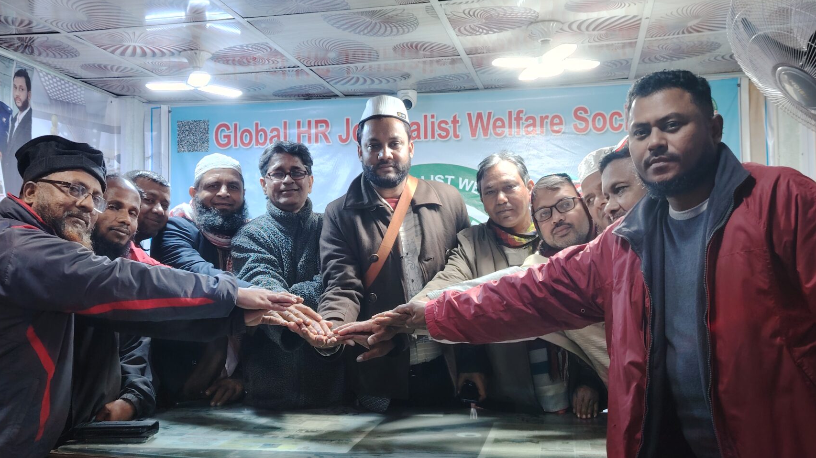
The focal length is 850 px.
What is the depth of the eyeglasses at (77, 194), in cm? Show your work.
Endpoints: (43, 177), (103, 212)
Physical size ≈ 16.7 cm
Apparent size = √((103 - 43)² + (212 - 177)²) = 69 px
Distance = focal length · physical size / apparent size = 850 · 16.7 / 69 = 205.7 cm
